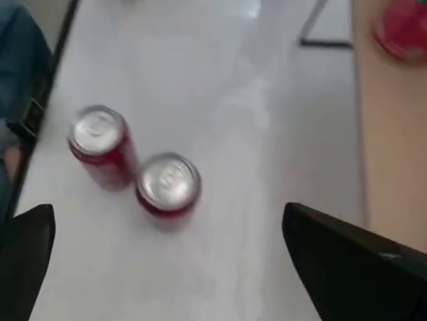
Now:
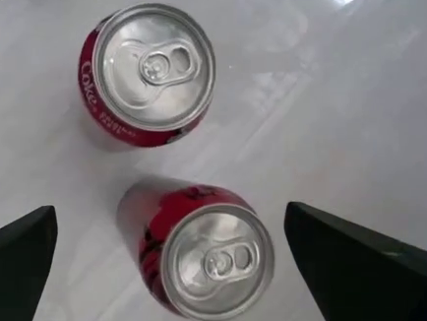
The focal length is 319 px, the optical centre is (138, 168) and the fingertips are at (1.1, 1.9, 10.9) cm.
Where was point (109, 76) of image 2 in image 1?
[82, 144]
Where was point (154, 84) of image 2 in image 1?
[100, 135]
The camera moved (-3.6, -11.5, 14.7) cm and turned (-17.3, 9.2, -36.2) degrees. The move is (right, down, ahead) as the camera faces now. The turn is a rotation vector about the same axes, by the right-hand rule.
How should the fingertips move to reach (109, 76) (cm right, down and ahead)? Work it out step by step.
Match in image 1: (82, 144)
Lens distortion: small
With the camera's turn undone = (82, 144) rotated by (17.3, -9.2, 36.2) degrees = (84, -5)
Disparity in y = -5 - 76 = -81 px
Pixels from centre = -5 - 168 = -173 px
Depth = (focal length * move down - pixels from centre * move ahead) / disparity = (319 * (-11.5) - (-173) * 14.7) / (-81) = (-3668.5 - (-2543.1)) / (-81) = -1125.4 / (-81) = 13.9 cm
Right of the camera = (x - centre x) * depth / focal length = (109 - 138) * 13.9 / 319 = -1.3 cm
Down from the camera = (y - centre y) * depth / focal length = (76 - 168) * 13.9 / 319 = -4.0 cm
From the fingertips = (right, down, depth) - fingertips = (-1.3, -4.0, 13.9) - (1.1, 1.9, 10.9) = (-2.4, -5.9, 3.0) cm
Between the fingers? no
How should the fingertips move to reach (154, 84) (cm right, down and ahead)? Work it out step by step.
Match in image 1: (100, 135)
Lens distortion: small
With the camera's turn undone = (100, 135) rotated by (17.3, -9.2, 36.2) degrees = (106, 0)
Disparity in y = 0 - 84 = -84 px
Pixels from centre = 0 - 168 = -168 px
Depth = (focal length * move down - pixels from centre * move ahead) / disparity = (319 * (-11.5) - (-168) * 14.7) / (-84) = (-3668.5 - (-2469.6)) / (-84) = -1198.9 / (-84) = 14.3 cm
Right of the camera = (x - centre x) * depth / focal length = (154 - 138) * 14.3 / 319 = 0.7 cm
Down from the camera = (y - centre y) * depth / focal length = (84 - 168) * 14.3 / 319 = -3.8 cm
From the fingertips = (right, down, depth) - fingertips = (0.7, -3.8, 14.3) - (1.1, 1.9, 10.9) = (-0.4, -5.7, 3.4) cm
Between the fingers? no
